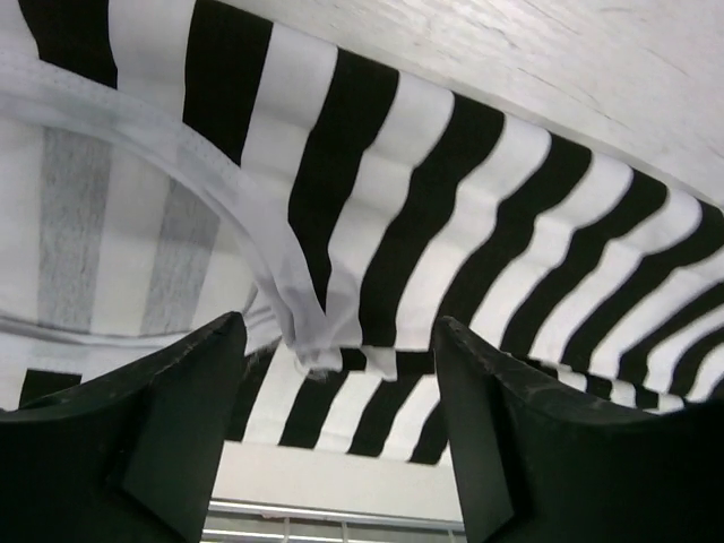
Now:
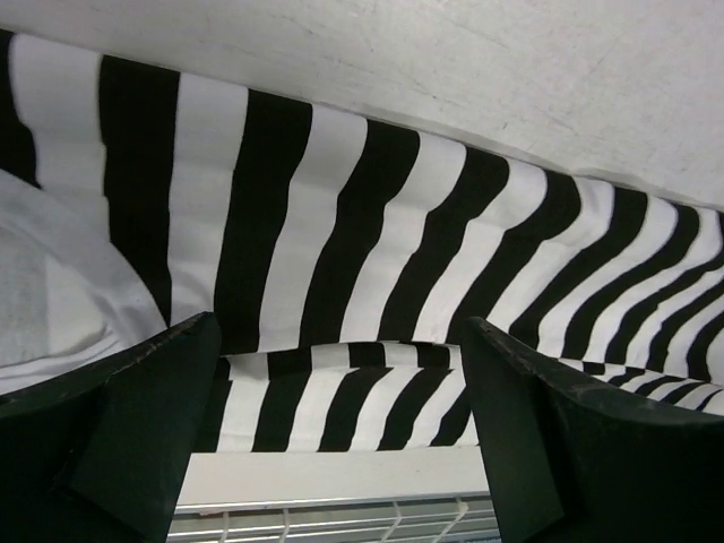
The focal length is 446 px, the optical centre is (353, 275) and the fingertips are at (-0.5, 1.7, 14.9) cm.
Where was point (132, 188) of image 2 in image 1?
[322, 172]
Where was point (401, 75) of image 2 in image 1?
[582, 93]
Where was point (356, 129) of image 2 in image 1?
[534, 140]
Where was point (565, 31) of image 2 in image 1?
out of view
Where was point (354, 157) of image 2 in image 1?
[528, 168]
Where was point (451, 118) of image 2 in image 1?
[617, 139]
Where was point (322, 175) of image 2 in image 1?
[492, 181]
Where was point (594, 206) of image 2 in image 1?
out of view
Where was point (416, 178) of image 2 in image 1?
[579, 195]
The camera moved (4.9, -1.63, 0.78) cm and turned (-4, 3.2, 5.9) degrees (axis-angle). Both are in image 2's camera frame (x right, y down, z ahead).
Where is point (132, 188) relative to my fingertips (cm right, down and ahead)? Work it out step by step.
Same point in image 1: (322, 172)
Lens distortion: small
Without the rotation = (322, 172) rotated by (4, -3.2, -5.9) degrees = (284, 143)
Shift in x = 284 − 132 = 152 px
Pixels from centre = 284 − 353 = -69 px
Depth = (focal length × move right − pixels from centre × move ahead) / shift = (446 × 4.9 − (-69) × 0.78) / 152 = (2185.4 − (-53.82)) / 152 = 2239.22 / 152 = 14.7 cm
Right of the camera = (x − centre x) × depth / focal length = (132 − 353) × 14.7 / 446 = -7.3 cm
Down from the camera = (y − centre y) × depth / focal length = (188 − 275) × 14.7 / 446 = -2.9 cm
From the fingertips = (right, down, depth) − fingertips = (-7.3, -2.9, 14.7) − (-0.5, 1.7, 14.9) = (-6.8, -4.6, -0.2) cm
Between the fingers? no
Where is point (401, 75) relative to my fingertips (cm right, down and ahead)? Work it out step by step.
Same point in image 1: (582, 93)
Lens distortion: small
Without the rotation = (582, 93) rotated by (4, -3.2, -5.9) degrees = (537, 39)
Shift in x = 537 − 401 = 136 px
Pixels from centre = 537 − 353 = 184 px
Depth = (focal length × move right − pixels from centre × move ahead) / shift = (446 × 4.9 − 184 × 0.78) / 136 = (2185.4 − 143.52) / 136 = 2041.88 / 136 = 15.0 cm
Right of the camera = (x − centre x) × depth / focal length = (401 − 353) × 15.0 / 446 = 1.6 cm
Down from the camera = (y − centre y) × depth / focal length = (75 − 275) × 15.0 / 446 = -6.7 cm
From the fingertips = (right, down, depth) − fingertips = (1.6, -6.7, 15.0) − (-0.5, 1.7, 14.9) = (2.1, -8.4, 0.1) cm
Between the fingers? no
